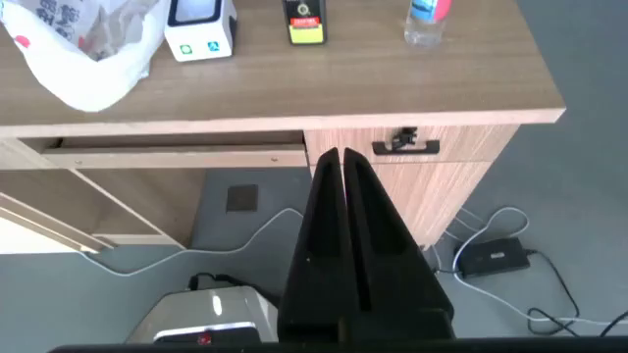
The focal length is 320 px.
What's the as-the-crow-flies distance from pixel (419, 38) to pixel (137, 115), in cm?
roughly 45.0 cm
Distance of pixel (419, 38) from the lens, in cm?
roughly 49.1 cm
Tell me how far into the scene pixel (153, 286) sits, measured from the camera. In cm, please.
roughly 109.3 cm
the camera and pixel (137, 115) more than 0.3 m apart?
yes
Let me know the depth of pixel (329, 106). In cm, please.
roughly 45.7 cm
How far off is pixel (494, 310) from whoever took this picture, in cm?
roughly 102.7 cm
